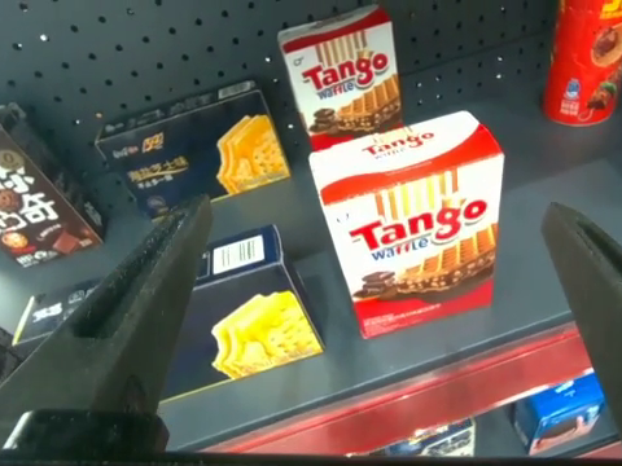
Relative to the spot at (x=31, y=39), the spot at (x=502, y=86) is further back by 0.12m.
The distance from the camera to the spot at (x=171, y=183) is 0.45m.
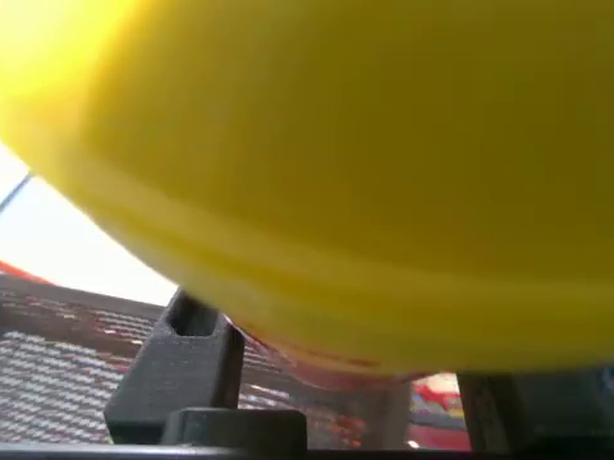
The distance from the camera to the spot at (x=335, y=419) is 0.45m.
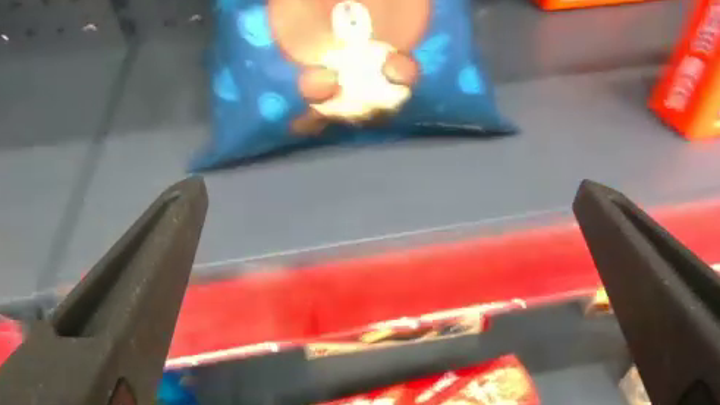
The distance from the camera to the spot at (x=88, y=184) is 0.30m.
